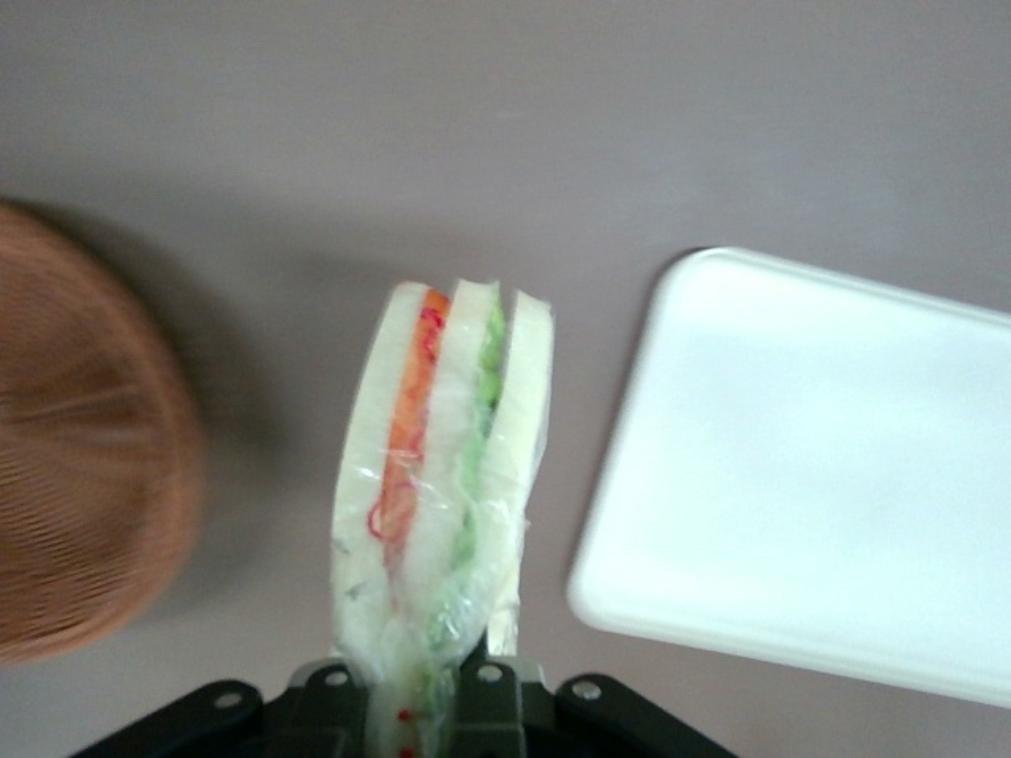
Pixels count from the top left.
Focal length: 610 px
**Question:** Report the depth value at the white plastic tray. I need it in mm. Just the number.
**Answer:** 400

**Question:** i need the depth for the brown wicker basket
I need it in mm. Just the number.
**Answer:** 379

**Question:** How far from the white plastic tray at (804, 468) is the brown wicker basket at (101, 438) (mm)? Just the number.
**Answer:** 449

